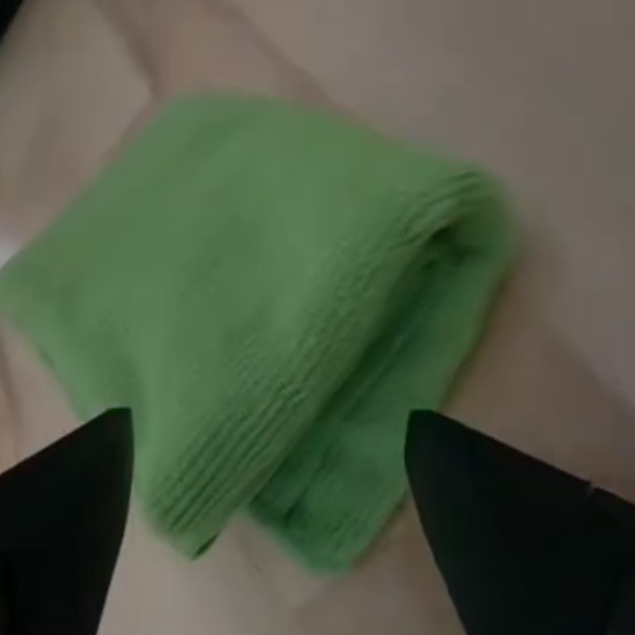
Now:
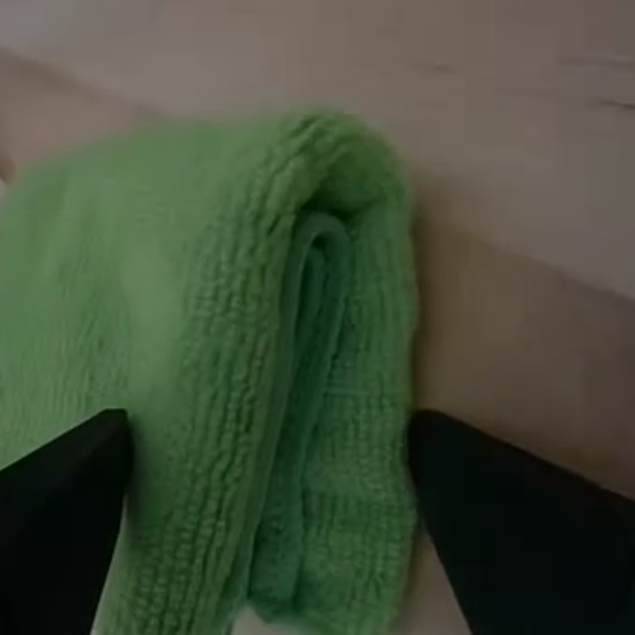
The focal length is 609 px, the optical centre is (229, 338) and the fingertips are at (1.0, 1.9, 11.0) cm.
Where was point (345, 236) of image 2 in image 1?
[449, 268]
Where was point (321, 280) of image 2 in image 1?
[414, 290]
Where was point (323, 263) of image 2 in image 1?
[422, 278]
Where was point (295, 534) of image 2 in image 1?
[310, 469]
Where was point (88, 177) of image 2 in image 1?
[258, 133]
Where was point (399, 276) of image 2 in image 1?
[473, 313]
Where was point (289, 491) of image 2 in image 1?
[319, 436]
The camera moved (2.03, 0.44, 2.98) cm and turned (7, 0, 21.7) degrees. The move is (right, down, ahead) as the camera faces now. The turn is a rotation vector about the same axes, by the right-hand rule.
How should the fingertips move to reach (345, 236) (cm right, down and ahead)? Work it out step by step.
In image 1: (449, 268)
Lens distortion: small
With the camera's turn undone = (449, 268) rotated by (-7, 0, -21.7) degrees = (419, 266)
Shift in x = 419 - 345 = 74 px
Pixels from centre = 419 - 229 = 190 px
Depth = (focal length * move right - pixels from centre * move ahead) / shift = (609 * 2.03 - 190 * 2.98) / 74 = (1236.27 - 566.2) / 74 = 670.07 / 74 = 9.1 cm
Right of the camera = (x - centre x) * depth / focal length = (345 - 229) * 9.1 / 609 = 1.7 cm
Down from the camera = (y - centre y) * depth / focal length = (236 - 338) * 9.1 / 609 = -1.5 cm
Offset = (right, down, depth) - fingertips = (1.7, -1.5, 9.1) - (1.0, 1.9, 11.0) = (0.7, -3.4, -1.9) cm
Between the fingers? no
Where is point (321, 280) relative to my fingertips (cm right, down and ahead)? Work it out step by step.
In image 1: (414, 290)
Lens distortion: small
With the camera's turn undone = (414, 290) rotated by (-7, 0, -21.7) degrees = (396, 298)
Shift in x = 396 - 321 = 75 px
Pixels from centre = 396 - 229 = 167 px
Depth = (focal length * move right - pixels from centre * move ahead) / shift = (609 * 2.03 - 167 * 2.98) / 75 = (1236.27 - 497.66) / 75 = 738.61 / 75 = 9.8 cm
Right of the camera = (x - centre x) * depth / focal length = (321 - 229) * 9.8 / 609 = 1.5 cm
Down from the camera = (y - centre y) * depth / focal length = (280 - 338) * 9.8 / 609 = -0.9 cm
Offset = (right, down, depth) - fingertips = (1.5, -0.9, 9.8) - (1.0, 1.9, 11.0) = (0.5, -2.8, -1.2) cm
Between the fingers? no
